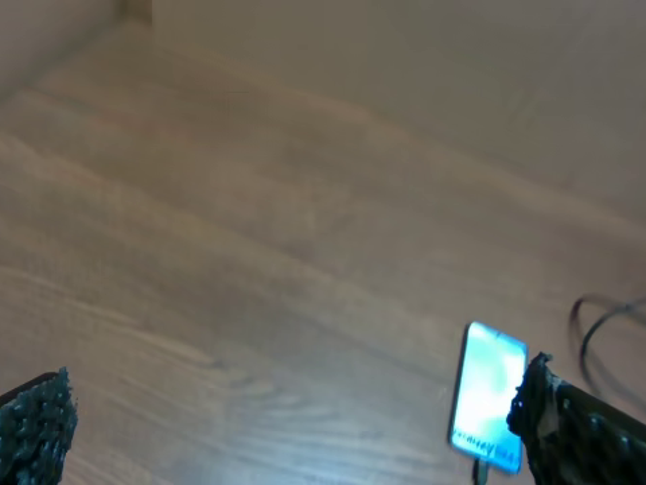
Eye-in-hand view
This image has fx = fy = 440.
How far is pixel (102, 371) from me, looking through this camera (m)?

0.416 m

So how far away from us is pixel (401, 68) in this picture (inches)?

28.8 in

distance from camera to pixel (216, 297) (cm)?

49.8 cm

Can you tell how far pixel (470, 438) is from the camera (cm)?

47.4 cm

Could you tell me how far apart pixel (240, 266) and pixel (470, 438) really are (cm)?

31.8 cm

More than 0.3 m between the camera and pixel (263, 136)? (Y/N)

Y

